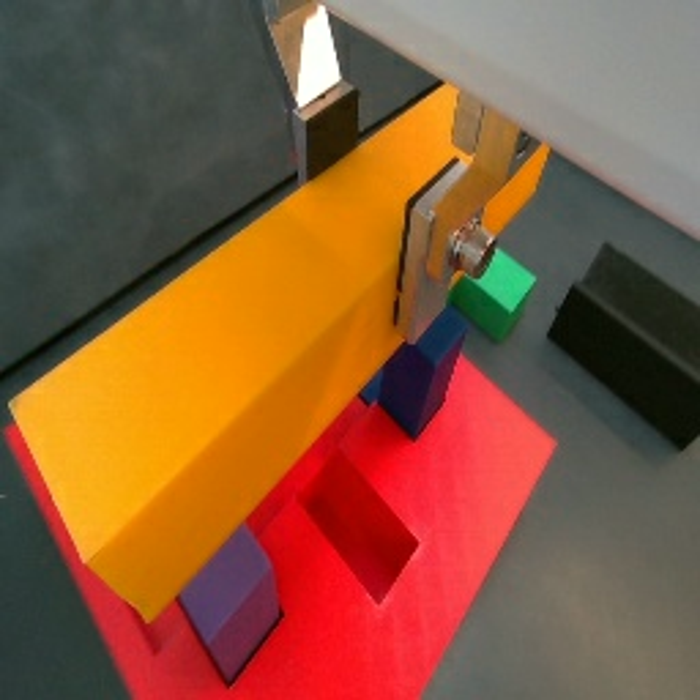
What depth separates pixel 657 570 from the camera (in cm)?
28.3

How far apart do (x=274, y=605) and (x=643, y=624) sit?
236 mm

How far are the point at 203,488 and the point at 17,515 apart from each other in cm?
25.6

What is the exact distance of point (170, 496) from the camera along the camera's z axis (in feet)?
0.287

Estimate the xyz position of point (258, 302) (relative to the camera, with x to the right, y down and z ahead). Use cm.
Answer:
(-2.1, -1.0, 10.9)

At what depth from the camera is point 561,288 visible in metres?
0.408

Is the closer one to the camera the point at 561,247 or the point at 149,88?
the point at 149,88

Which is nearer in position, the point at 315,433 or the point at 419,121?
the point at 315,433

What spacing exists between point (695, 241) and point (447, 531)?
1.406ft

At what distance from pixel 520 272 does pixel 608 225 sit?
17.1 centimetres

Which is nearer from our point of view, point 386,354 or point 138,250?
point 386,354

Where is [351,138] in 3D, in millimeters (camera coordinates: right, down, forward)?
(3, -53, 140)

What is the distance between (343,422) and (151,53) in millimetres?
286

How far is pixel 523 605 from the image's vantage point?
26.7 cm

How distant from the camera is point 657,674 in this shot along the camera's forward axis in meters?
0.254

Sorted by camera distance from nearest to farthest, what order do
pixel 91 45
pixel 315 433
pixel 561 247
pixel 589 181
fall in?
pixel 315 433, pixel 91 45, pixel 561 247, pixel 589 181

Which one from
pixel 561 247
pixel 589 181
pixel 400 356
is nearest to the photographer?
pixel 400 356

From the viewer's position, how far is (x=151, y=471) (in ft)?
0.282

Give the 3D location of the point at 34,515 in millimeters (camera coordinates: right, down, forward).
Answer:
(-198, 78, 272)

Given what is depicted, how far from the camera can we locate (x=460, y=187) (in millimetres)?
104

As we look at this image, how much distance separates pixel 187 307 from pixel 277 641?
0.144m

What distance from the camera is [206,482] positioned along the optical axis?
95 mm

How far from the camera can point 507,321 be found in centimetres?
35.3
